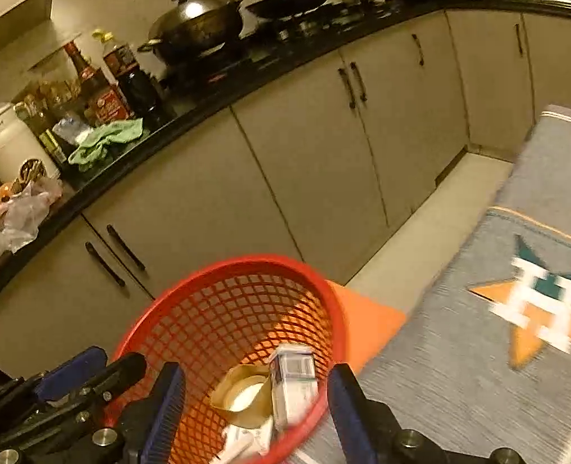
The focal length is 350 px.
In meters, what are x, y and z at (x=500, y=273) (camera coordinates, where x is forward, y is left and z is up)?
(0.208, -0.152, -0.023)

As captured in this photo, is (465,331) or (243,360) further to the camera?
(243,360)

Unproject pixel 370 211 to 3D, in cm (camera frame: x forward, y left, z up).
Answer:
(116.0, -29.1, 7.4)

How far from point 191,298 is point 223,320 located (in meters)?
0.043

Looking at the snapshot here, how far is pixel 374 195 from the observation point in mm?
1154

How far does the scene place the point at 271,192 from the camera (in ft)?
2.858

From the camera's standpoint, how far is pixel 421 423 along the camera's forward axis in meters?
0.154

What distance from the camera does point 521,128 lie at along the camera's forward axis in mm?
1235

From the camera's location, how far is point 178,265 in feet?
2.488

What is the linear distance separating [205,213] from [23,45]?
0.861 m

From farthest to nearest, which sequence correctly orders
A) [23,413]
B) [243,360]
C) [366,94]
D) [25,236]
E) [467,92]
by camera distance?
[467,92] → [366,94] → [25,236] → [243,360] → [23,413]

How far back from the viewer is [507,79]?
1.146m

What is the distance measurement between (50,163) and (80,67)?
0.855 feet

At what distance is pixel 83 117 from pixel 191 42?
362mm

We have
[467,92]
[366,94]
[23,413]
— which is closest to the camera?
[23,413]

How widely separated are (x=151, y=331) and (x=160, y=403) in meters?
0.233

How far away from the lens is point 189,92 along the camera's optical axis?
808 millimetres

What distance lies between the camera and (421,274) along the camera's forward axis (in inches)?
44.73

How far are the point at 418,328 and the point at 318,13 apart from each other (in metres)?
1.262

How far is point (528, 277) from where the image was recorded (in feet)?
0.644

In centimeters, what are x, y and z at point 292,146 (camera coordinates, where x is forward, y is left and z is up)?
(87.0, -1.9, 22.1)

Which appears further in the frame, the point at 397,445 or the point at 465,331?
the point at 465,331

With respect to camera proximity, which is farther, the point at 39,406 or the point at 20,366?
the point at 20,366
